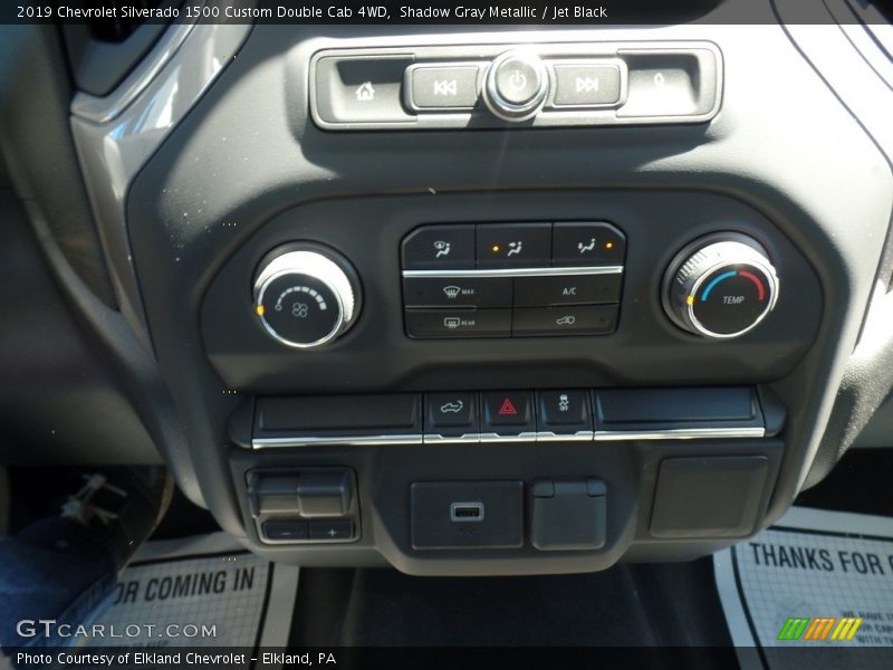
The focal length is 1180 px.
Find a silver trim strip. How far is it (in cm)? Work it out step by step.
Location: (519, 439)
Endpoints: (251, 443), (765, 430)
Size in pixels = √((765 − 251)² + (443 − 430)²) = 514 px
True size ≈ 27.6 cm
Distance = focal length × true size / size in pixels = 1180 × 27.6 / 514 = 63.4 cm
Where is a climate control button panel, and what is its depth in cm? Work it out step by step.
Location: (511, 279)
Endpoints: (404, 284), (621, 275)
Size in pixels = √((621 − 404)² + (284 − 275)²) = 217 px
True size ≈ 10.7 cm
Distance = focal length × true size / size in pixels = 1180 × 10.7 / 217 = 58.2 cm
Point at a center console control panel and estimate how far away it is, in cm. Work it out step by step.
Location: (509, 418)
Endpoints: (241, 422), (781, 413)
Size in pixels = √((781 − 241)² + (422 − 413)²) = 540 px
True size ≈ 29.1 cm
Distance = focal length × true size / size in pixels = 1180 × 29.1 / 540 = 63.6 cm
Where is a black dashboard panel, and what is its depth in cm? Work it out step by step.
Location: (515, 355)
Endpoints: (202, 310), (818, 293)
Size in pixels = √((818 − 202)² + (310 − 293)²) = 616 px
True size ≈ 31.6 cm
Distance = focal length × true size / size in pixels = 1180 × 31.6 / 616 = 60.5 cm
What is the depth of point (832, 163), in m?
0.571
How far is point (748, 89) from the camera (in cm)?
56.0
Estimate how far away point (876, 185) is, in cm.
57.8
